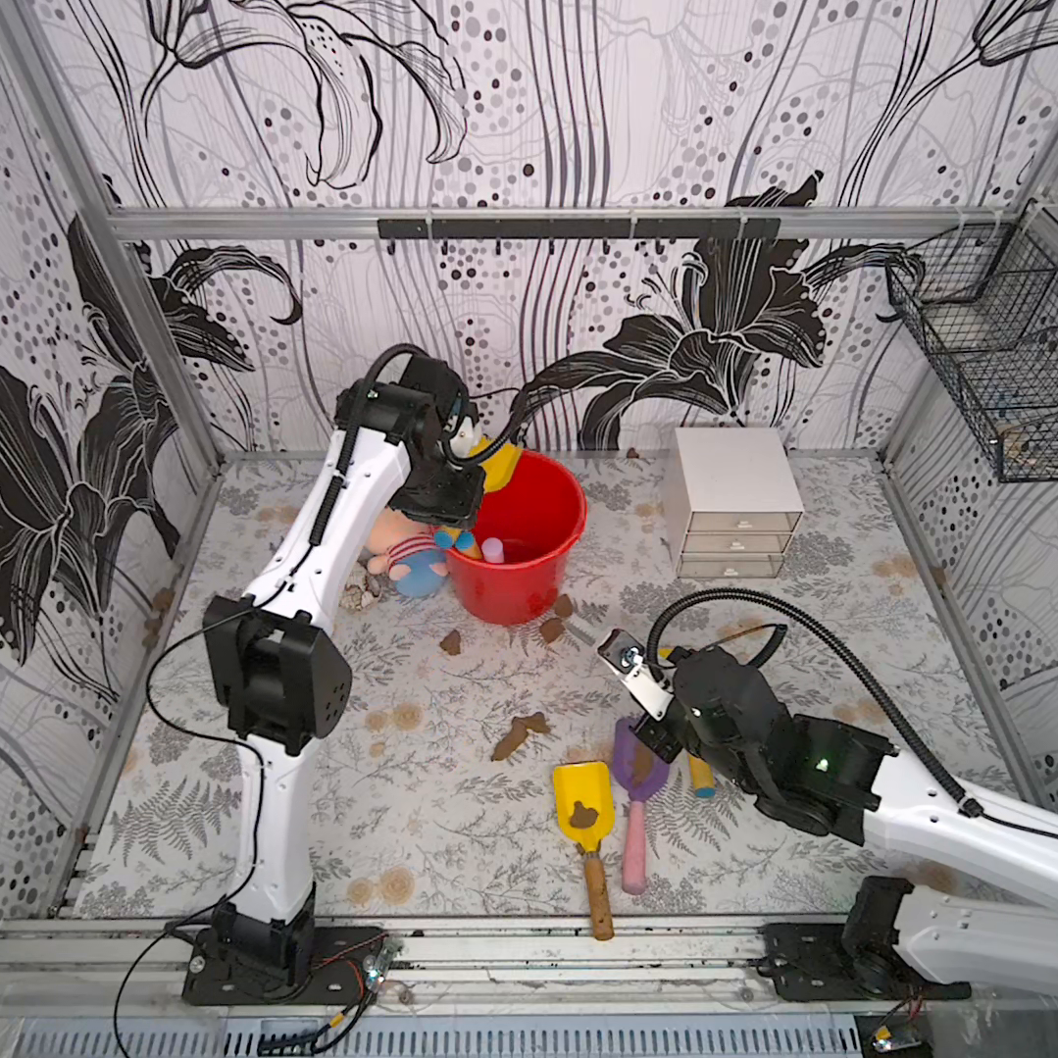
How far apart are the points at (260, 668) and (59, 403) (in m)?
0.521
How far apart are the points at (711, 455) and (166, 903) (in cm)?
88.6
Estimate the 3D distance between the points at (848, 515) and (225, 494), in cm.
101.9
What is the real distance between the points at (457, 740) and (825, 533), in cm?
65.6
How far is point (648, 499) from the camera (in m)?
1.175
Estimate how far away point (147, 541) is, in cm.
108.4
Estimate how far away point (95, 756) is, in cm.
95.4
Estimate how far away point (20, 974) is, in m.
0.761
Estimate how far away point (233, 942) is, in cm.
65.6
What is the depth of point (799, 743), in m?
0.584
